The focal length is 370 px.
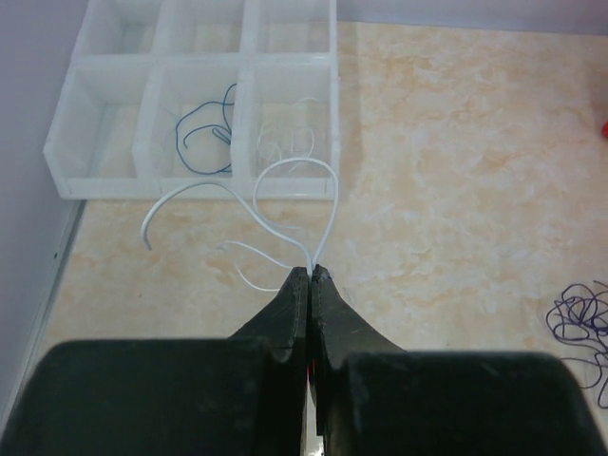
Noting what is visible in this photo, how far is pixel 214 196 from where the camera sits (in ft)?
1.56

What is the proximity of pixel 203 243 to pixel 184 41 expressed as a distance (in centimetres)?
31.4

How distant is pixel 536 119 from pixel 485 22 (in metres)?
0.19

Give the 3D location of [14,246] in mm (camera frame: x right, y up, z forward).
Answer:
(-361, -22, 449)

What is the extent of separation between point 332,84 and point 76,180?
34.8 centimetres

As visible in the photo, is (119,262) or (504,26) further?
(504,26)

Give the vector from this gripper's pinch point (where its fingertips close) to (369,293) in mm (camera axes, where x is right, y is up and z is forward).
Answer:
(73, -60, 310)

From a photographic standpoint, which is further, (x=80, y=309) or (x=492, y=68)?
(x=492, y=68)

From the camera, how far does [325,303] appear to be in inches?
4.03

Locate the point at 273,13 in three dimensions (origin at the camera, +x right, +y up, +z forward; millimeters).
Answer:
(-58, 345, 591)

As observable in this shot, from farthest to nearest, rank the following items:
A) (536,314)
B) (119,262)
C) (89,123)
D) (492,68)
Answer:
(492,68), (89,123), (119,262), (536,314)

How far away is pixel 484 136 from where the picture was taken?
53.2cm

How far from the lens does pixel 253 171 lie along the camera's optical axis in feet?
1.56

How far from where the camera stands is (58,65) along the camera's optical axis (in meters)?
0.50

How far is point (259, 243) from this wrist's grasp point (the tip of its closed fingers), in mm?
341

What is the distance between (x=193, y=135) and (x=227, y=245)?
178 millimetres

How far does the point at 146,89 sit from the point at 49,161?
0.489ft

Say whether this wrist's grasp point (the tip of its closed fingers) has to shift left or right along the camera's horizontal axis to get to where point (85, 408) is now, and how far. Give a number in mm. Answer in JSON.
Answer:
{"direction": "left", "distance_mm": 20}

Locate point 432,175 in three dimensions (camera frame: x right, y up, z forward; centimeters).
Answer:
(17.1, 7.4, 51.2)

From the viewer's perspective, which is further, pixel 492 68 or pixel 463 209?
pixel 492 68

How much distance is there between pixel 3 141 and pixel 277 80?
34.0 centimetres

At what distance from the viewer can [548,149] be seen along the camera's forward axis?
522mm

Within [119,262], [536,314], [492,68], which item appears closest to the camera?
[536,314]

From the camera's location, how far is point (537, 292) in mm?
454

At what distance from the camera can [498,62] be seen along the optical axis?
0.58 m

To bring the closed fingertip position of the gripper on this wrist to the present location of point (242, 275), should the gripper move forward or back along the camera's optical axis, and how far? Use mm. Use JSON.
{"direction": "forward", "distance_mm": 321}

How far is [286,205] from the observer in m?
0.50
